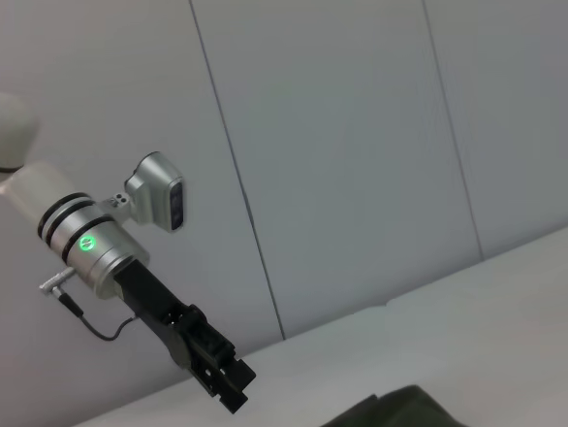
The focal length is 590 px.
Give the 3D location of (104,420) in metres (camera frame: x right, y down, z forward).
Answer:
(-0.230, 0.265, 0.769)

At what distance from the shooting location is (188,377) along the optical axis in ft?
2.820

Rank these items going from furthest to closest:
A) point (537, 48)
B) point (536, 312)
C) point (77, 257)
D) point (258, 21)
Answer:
point (537, 48) > point (258, 21) > point (536, 312) > point (77, 257)

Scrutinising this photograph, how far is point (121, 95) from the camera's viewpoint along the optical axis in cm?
83.6

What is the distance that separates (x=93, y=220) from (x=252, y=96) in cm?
43.2

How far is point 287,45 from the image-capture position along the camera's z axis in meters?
0.922

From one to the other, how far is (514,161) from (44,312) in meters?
0.822

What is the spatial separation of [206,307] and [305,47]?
43.3cm

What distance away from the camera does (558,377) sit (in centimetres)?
55.3

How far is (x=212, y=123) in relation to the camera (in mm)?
880

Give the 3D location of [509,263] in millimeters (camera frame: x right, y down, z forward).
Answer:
(375, 83, 977)

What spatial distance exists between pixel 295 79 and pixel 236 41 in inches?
4.24

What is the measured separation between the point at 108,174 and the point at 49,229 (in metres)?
0.316

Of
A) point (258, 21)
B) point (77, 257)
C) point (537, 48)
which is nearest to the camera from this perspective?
point (77, 257)

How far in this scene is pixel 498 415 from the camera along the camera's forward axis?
1.694 ft

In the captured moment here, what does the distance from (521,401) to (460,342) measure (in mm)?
175

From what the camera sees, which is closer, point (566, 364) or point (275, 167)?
point (566, 364)

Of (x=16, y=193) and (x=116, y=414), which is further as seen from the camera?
(x=116, y=414)

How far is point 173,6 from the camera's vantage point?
2.827 ft

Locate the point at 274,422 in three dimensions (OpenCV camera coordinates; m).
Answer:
(-0.010, 0.220, 0.627)

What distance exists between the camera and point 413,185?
100.1cm

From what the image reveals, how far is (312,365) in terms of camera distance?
76.3cm

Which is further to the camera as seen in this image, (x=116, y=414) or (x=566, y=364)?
(x=116, y=414)
